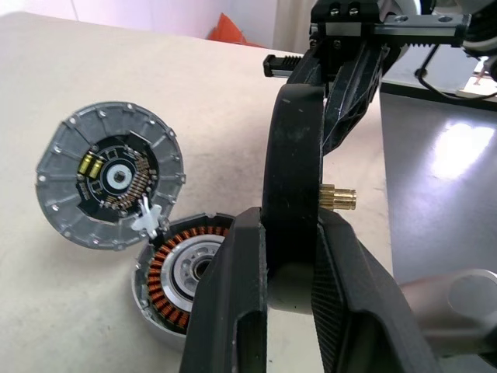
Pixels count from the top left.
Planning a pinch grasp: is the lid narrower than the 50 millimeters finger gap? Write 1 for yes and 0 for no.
0
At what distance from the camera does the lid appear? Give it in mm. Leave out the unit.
184
